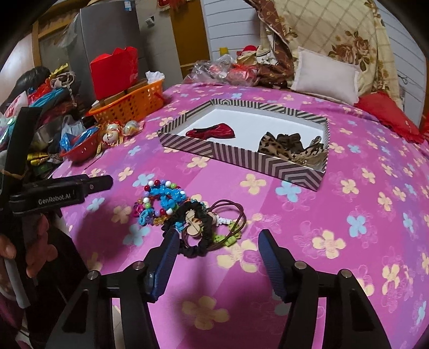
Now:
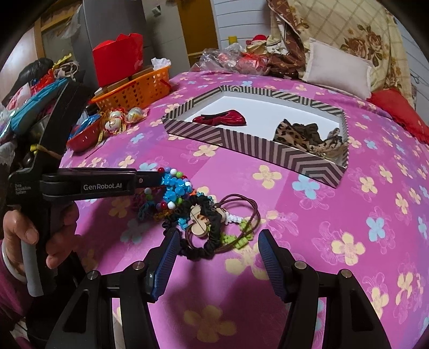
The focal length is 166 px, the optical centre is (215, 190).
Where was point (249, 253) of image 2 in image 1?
[238, 250]
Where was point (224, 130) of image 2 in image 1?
[214, 143]
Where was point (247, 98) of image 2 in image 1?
[236, 110]
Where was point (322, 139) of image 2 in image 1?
[304, 147]
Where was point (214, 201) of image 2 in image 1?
[206, 206]
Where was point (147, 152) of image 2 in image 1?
[144, 164]
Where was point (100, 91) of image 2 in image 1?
[97, 104]
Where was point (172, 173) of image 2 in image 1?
[166, 185]
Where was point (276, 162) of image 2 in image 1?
[261, 170]
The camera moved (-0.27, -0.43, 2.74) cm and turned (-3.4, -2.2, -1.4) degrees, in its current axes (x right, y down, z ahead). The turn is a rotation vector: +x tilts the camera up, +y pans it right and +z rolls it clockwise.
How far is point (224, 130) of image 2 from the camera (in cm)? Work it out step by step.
In image 1: (214, 143)
Lens distortion: small
Without the rotation = (214, 143) rotated by (3.4, 2.2, 1.4) degrees = (222, 132)
Disparity in x = 222 - 224 = -2 px, too small to triangulate
Depth ≈ 22.6 cm
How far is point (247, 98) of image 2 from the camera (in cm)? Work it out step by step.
In image 1: (236, 110)
Lens distortion: too large to triangulate
Depth ≈ 38.7 cm
